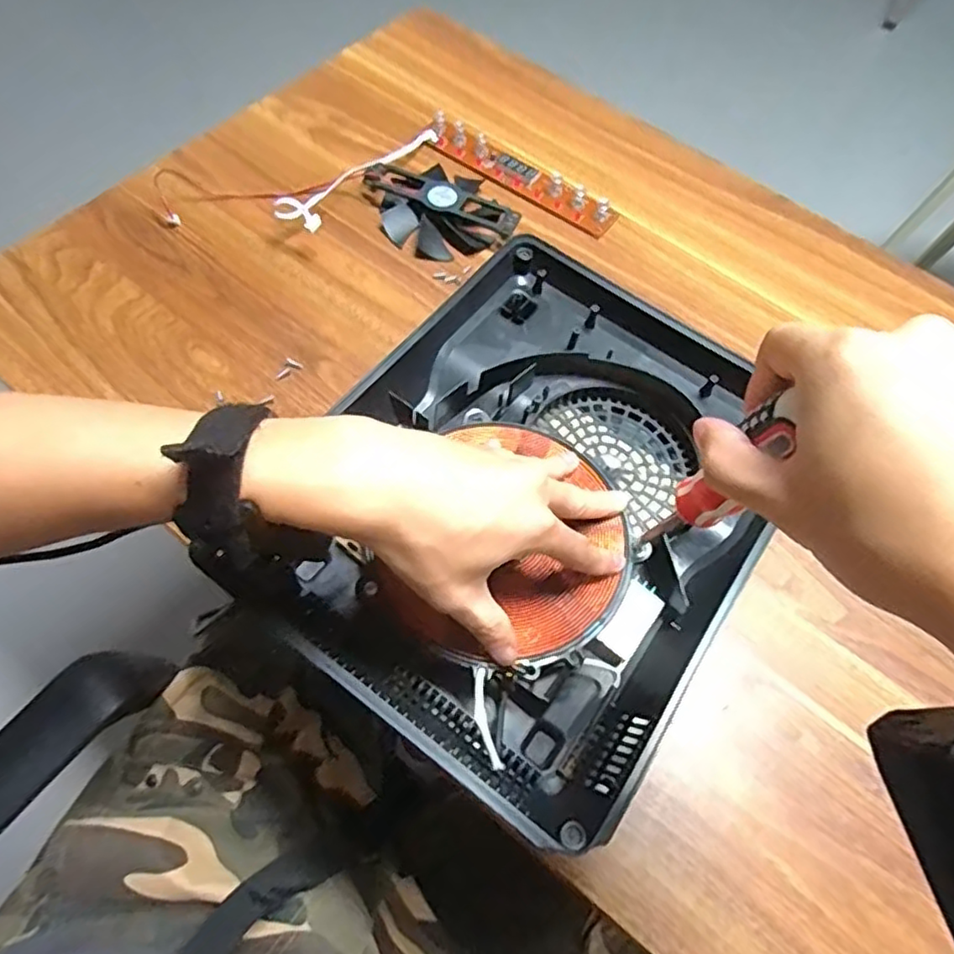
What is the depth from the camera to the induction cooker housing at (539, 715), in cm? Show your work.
Edges: (692, 329), (375, 716)
Real span across the view ≈ 32.7 cm
Span in pixels = √((692 − 375)² + (716 − 329)²) = 500 px
Focal length ≈ 660 px
Depth = focal length × real span / span in pixels = 660 × 32.7 / 500 = 43.2 cm
